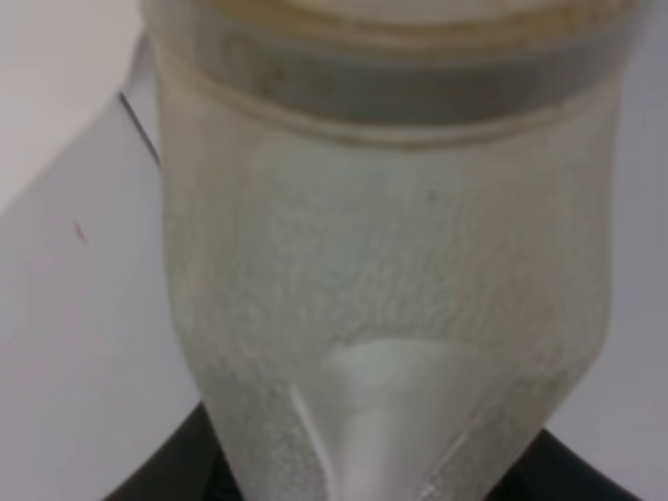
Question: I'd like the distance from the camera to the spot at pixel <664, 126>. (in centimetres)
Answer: 29.0 centimetres

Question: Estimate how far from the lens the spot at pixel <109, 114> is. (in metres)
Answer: 0.360 metres

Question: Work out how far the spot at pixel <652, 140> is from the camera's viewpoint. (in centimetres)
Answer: 29.2 centimetres

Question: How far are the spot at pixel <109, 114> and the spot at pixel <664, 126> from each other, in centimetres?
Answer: 28.8 centimetres

